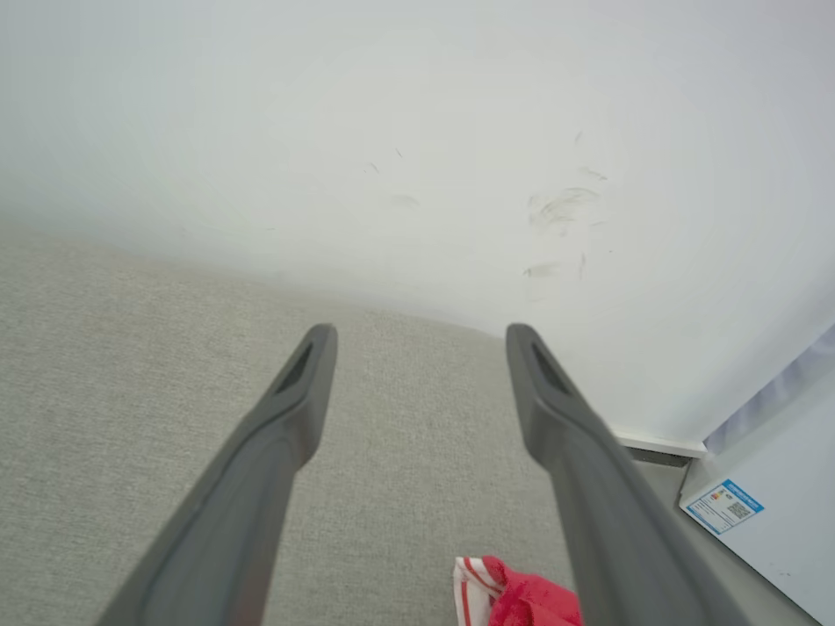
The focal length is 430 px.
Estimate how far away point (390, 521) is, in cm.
27.0
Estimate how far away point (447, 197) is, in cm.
53.3
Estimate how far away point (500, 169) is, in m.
0.514
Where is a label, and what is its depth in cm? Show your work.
Location: (725, 506)
Edges: (713, 489), (736, 524)
Size in the image = sqrt((736 - 713)^2 + (524 - 489)^2) = 42 px
True size ≈ 7.4 cm
Distance from the camera = focal length * true size / size in the image = 430 * 7.4 / 42 = 75.8 cm
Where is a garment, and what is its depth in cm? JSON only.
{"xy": [507, 600], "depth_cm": 22.7}
